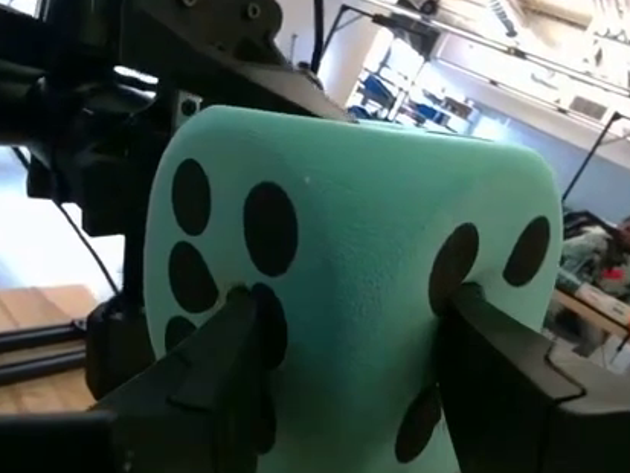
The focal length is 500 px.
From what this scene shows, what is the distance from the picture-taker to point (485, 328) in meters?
0.082

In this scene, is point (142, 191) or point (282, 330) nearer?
point (282, 330)

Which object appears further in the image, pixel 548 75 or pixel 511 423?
pixel 548 75

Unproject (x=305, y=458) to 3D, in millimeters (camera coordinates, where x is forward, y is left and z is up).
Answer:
(95, 2, -42)

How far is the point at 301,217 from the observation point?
88mm

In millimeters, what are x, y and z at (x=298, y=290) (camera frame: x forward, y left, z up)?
(90, 3, -10)

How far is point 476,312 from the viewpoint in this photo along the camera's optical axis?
0.292 feet

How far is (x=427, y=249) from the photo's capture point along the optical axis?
0.090 m

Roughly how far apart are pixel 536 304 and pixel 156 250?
92mm

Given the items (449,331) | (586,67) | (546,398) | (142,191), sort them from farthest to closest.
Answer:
1. (586,67)
2. (142,191)
3. (449,331)
4. (546,398)

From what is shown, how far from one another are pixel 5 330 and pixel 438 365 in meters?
0.693

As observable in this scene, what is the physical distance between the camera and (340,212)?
86 mm

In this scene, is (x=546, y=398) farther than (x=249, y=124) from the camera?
No

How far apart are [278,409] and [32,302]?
0.730 m

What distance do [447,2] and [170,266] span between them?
6012mm

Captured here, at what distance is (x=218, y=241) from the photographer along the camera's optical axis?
10.4 cm

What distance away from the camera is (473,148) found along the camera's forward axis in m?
0.096

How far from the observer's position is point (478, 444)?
0.262 ft

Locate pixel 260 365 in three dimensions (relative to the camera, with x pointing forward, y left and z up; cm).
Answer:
(8.8, 1.0, -2.3)

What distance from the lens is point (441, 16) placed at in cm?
534.5

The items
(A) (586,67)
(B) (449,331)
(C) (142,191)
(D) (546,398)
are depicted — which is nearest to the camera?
(D) (546,398)

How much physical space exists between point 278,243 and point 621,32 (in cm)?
589.6
